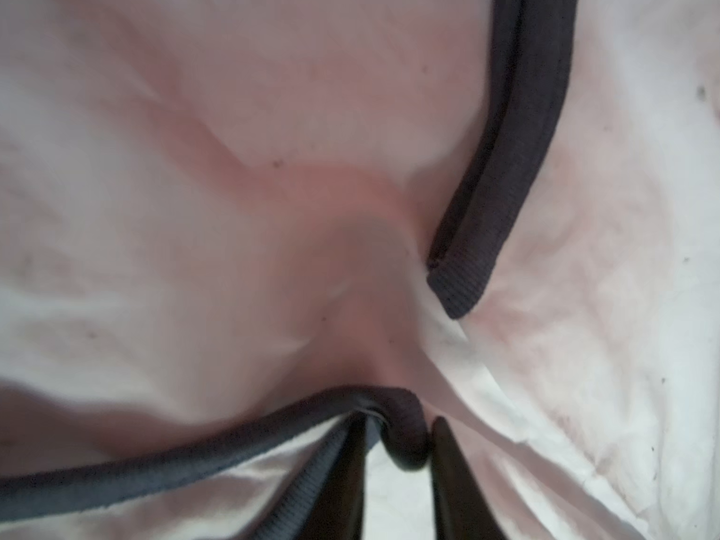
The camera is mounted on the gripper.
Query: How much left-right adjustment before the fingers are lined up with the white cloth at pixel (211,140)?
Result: 4.5 cm to the left.
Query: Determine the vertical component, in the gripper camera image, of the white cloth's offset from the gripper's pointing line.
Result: 7.6 cm up.
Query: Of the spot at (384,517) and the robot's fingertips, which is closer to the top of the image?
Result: The robot's fingertips.
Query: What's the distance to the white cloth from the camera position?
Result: ~7.8 cm.
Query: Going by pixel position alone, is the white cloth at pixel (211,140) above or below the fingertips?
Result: Above.
